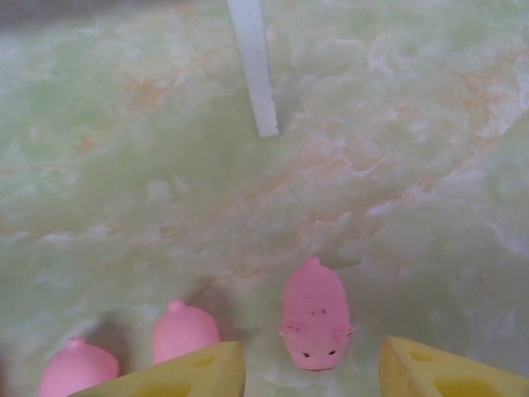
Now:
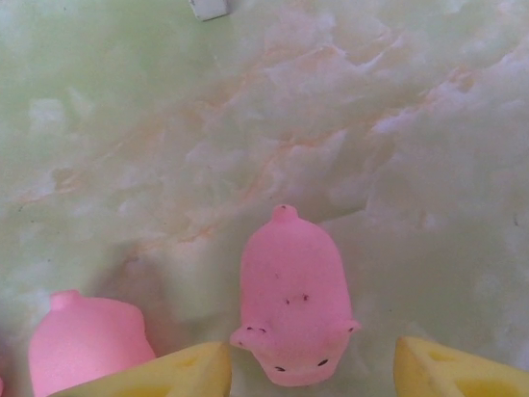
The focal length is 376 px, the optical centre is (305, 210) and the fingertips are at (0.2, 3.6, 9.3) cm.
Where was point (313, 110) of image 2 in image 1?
[330, 198]
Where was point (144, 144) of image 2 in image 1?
[221, 213]
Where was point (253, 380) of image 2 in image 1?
[284, 368]
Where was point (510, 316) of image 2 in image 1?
[452, 338]
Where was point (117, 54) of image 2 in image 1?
[206, 155]
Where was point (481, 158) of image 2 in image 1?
[436, 234]
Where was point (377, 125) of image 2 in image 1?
[370, 210]
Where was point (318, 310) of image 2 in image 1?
[331, 320]
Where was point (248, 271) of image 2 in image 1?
[289, 294]
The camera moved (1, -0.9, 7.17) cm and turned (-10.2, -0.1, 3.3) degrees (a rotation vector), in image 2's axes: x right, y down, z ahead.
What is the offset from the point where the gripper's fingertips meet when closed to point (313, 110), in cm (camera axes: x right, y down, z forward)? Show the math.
In image 1: (330, 198)
Lens distortion: small
Without the rotation = (330, 198) rotated by (10.2, 0.1, -3.3) degrees = (329, 128)
Shift in y = 128 − 110 = 18 px
Pixels from centre = 128 − 210 = -82 px
Depth = (focal length × move down − pixels from centre × move ahead) ÷ shift = (376 × (-0.9) − (-82) × 7.17) ÷ 18 = (-338.4 − (-587.94)) ÷ 18 = 249.54 ÷ 18 = 13.9 cm
Right of the camera = (x − centre x) × depth ÷ focal length = (313 − 305) × 13.9 ÷ 376 = 0.3 cm
Down from the camera = (y − centre y) × depth ÷ focal length = (110 − 210) × 13.9 ÷ 376 = -3.7 cm
From the fingertips = (right, down, depth) − fingertips = (0.3, -3.7, 13.9) − (0.2, 3.6, 9.3) = (0.1, -7.3, 4.6) cm
Between the fingers? no
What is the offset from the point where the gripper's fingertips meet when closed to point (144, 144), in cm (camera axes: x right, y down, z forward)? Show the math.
In image 1: (221, 213)
Lens distortion: small
Without the rotation = (221, 213) rotated by (10.2, 0.1, -3.3) degrees = (219, 150)
Shift in x = 219 − 144 = 75 px
Pixels from centre = 219 − 305 = -86 px
Depth = (focal length × move right − pixels from centre × move ahead) ÷ shift = (376 × 1 − (-86) × 7.17) ÷ 75 = (376 − (-616.62)) ÷ 75 = 992.62 ÷ 75 = 13.2 cm
Right of the camera = (x − centre x) × depth ÷ focal length = (144 − 305) × 13.2 ÷ 376 = -5.7 cm
Down from the camera = (y − centre y) × depth ÷ focal length = (144 − 210) × 13.2 ÷ 376 = -2.3 cm
From the fingertips = (right, down, depth) − fingertips = (-5.7, -2.3, 13.2) − (0.2, 3.6, 9.3) = (-5.9, -5.9, 3.9) cm
Between the fingers? no
